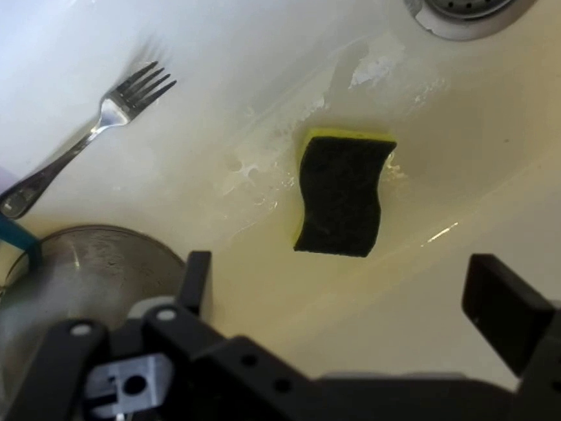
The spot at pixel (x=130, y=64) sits 14 inches from the camera.
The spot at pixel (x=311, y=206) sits 16 inches from the camera.
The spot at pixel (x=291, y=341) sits 20 inches from the camera.
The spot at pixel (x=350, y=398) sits 3 inches from the camera.
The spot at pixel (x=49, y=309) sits 14 inches from the camera.
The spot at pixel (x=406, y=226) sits 18 inches from the camera.
